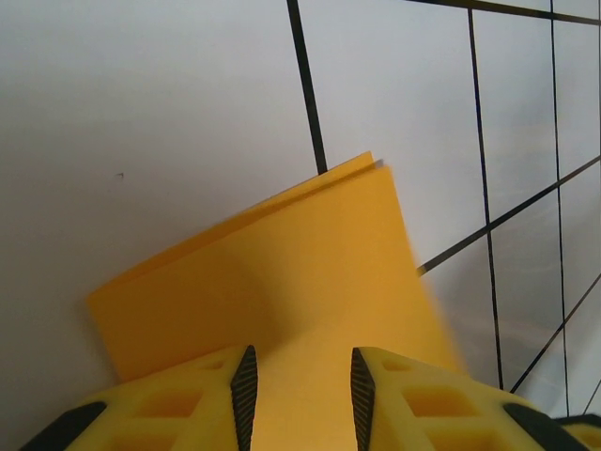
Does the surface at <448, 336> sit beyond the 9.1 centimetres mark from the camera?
Yep
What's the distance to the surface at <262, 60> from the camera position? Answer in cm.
10
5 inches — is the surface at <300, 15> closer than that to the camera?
Yep
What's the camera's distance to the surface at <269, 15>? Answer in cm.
10
